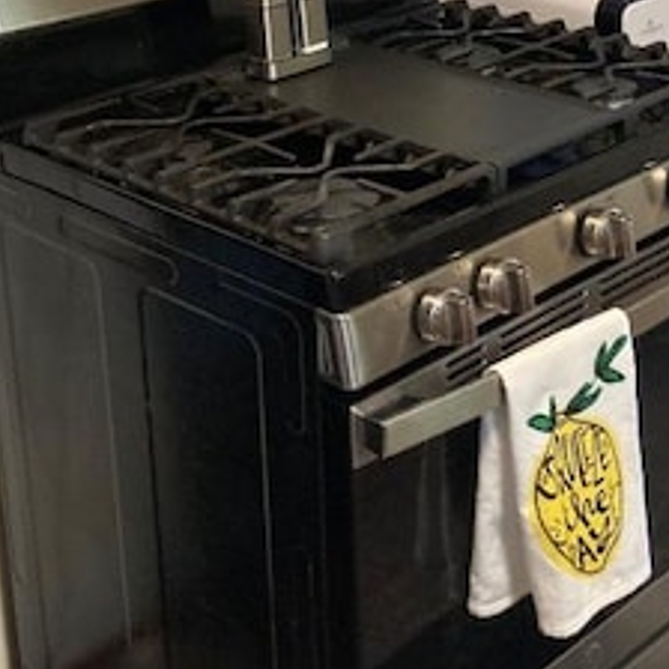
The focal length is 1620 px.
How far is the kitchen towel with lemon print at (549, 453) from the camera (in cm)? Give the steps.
Endpoints: (590, 317), (565, 639)
Physical size ≈ 32.7 cm
Apparent size = sqrt((590 - 565)^2 + (639 - 317)^2) = 323 px
Depth = focal length * physical size / apparent size = 1620 * 32.7 / 323 = 164.0 cm
